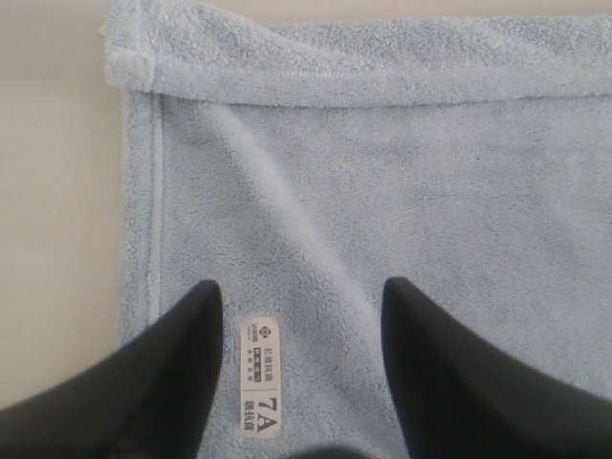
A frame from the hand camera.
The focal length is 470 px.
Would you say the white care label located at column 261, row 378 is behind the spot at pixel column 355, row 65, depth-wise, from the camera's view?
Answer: Nope
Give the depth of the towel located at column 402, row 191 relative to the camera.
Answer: About 27 centimeters
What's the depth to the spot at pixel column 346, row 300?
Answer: About 25 centimeters
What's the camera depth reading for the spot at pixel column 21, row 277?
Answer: About 25 centimeters
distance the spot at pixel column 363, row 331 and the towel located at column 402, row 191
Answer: About 8 centimeters
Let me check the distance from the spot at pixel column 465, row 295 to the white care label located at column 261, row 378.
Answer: About 12 centimeters
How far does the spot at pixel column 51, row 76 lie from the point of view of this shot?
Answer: About 28 centimeters
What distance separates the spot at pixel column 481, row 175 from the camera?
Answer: About 28 centimeters
